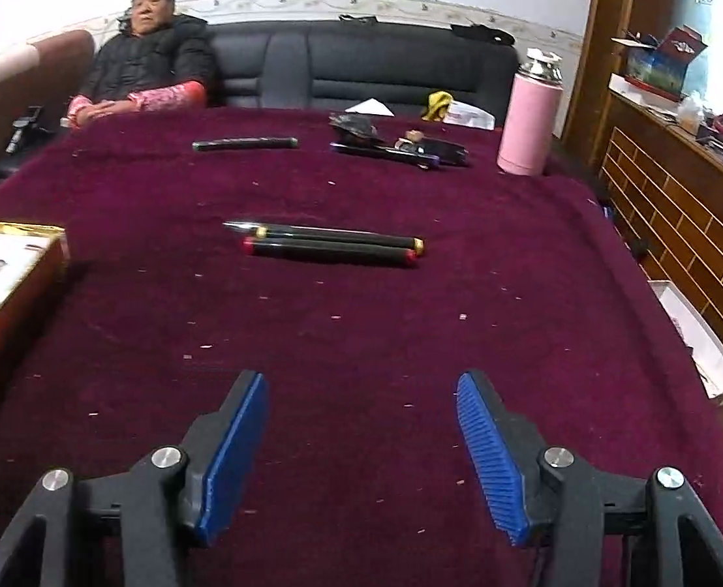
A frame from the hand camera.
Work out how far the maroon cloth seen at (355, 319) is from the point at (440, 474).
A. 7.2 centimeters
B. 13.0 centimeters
B

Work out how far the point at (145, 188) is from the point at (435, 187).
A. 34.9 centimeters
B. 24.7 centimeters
A

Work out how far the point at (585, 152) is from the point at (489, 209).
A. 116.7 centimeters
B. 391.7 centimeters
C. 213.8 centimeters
A

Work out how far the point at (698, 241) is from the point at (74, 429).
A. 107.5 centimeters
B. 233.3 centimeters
A

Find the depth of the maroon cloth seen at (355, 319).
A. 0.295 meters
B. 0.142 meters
A

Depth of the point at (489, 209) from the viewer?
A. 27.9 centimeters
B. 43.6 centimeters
B

